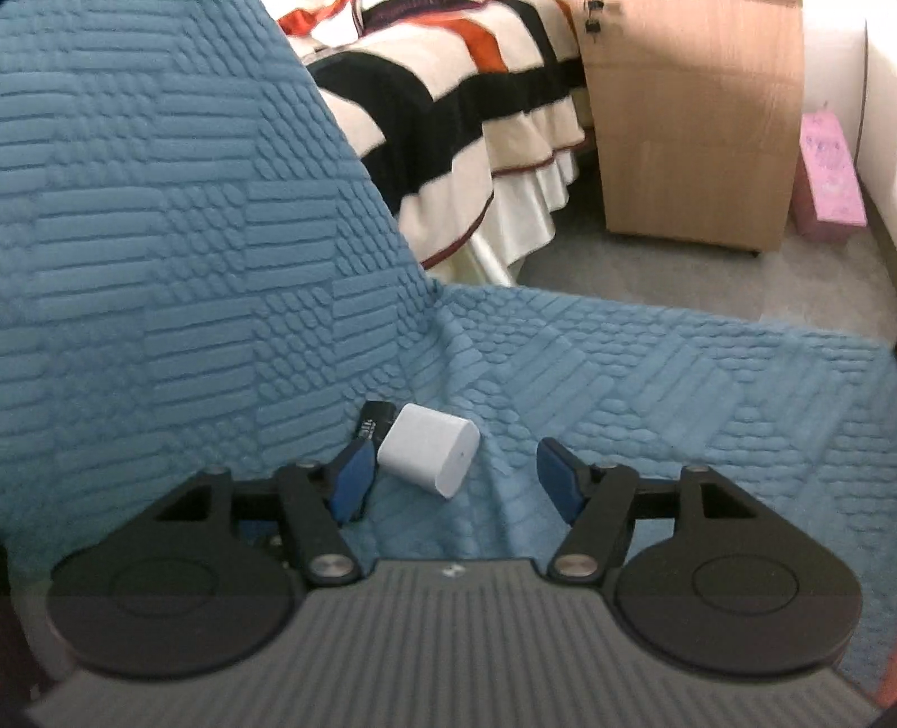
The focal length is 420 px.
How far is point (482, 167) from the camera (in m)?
0.49
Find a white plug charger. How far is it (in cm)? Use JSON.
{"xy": [428, 446], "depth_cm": 23.2}
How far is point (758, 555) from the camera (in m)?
0.05
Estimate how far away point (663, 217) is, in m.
0.79
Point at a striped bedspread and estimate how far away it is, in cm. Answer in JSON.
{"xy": [443, 102], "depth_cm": 41.4}
